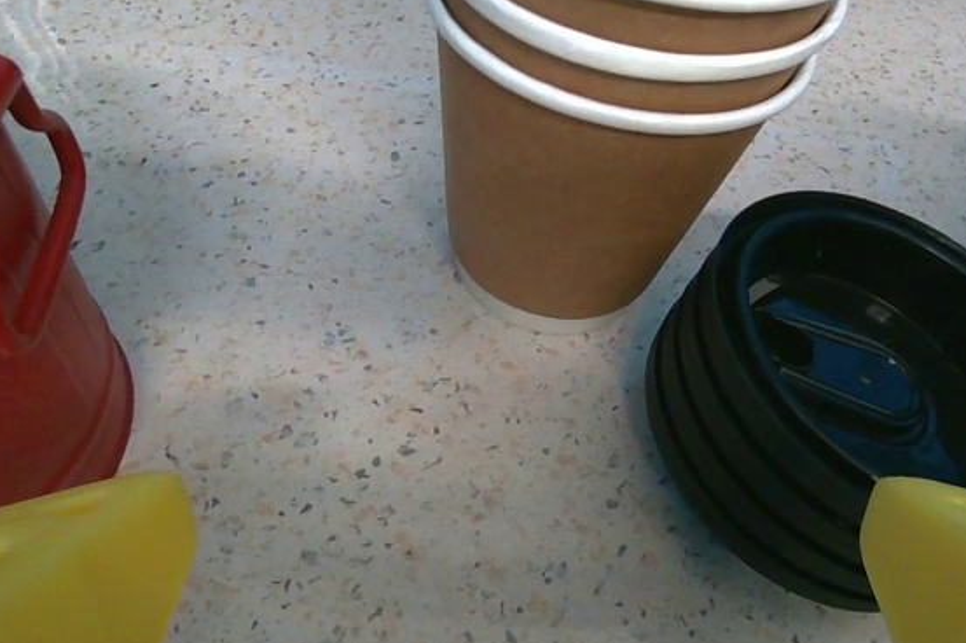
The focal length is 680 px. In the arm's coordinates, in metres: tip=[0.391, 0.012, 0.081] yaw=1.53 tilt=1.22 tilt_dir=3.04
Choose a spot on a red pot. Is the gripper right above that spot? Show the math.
Red pot: at (28, 371)
Going straight down, the gripper lands at: (471, 641)
Offset right in the picture ≈ -0.084 m
Offset up in the picture ≈ 0.027 m
Picture right, in the arm's axes = (cos(yaw), sin(yaw)) = (cos(1.53), sin(1.53)) = (0.041, 0.999)
Picture up, in the arm's axes = (-sin(yaw), cos(yaw)) = (-0.999, 0.041)
Move = offset right · picture right + offset up · picture up = -0.084 · (0.041, 0.999) + 0.027 · (-0.999, 0.041) = (-0.030, -0.083) m
New position = tip + move = (0.391, 0.012) + (-0.030, -0.083) = (0.361, -0.071) m
Length of the move = √((-0.030)² + (-0.083)²) = 0.088 m
Lined up (within 0.02 m)? 0.088 ≥ 0.02, so no
